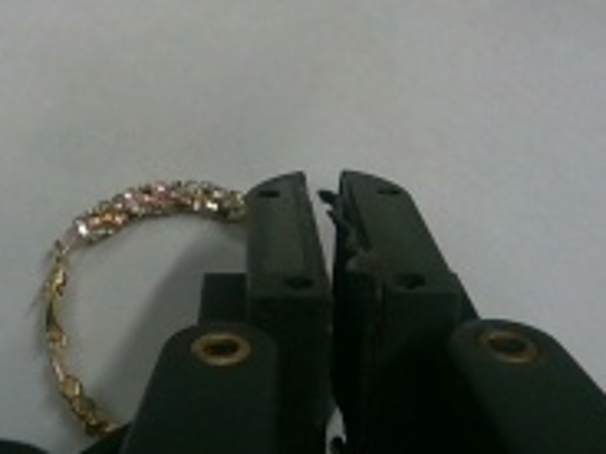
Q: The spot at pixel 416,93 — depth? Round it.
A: approx. 5 inches
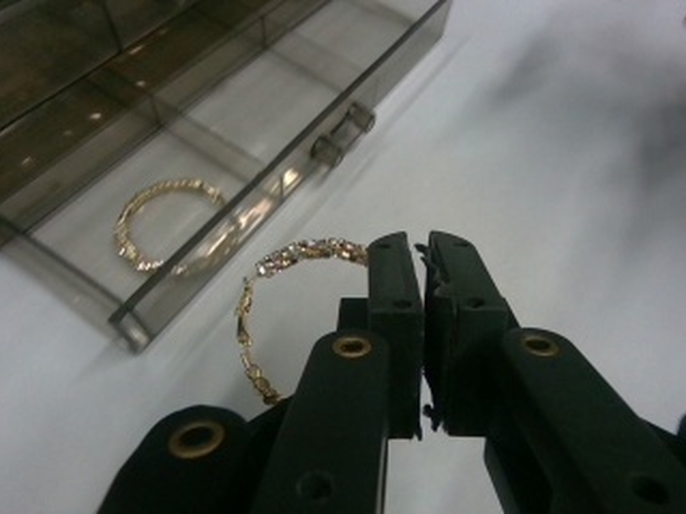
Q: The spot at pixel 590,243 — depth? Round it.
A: approx. 8 inches
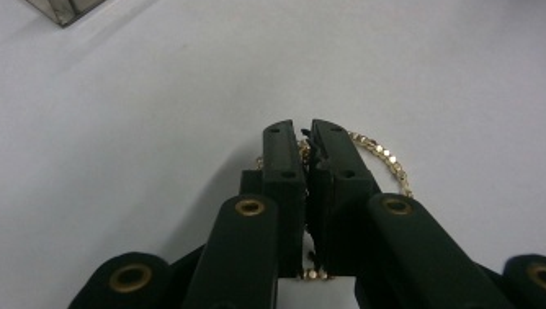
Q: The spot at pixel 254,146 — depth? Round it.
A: approx. 5 inches
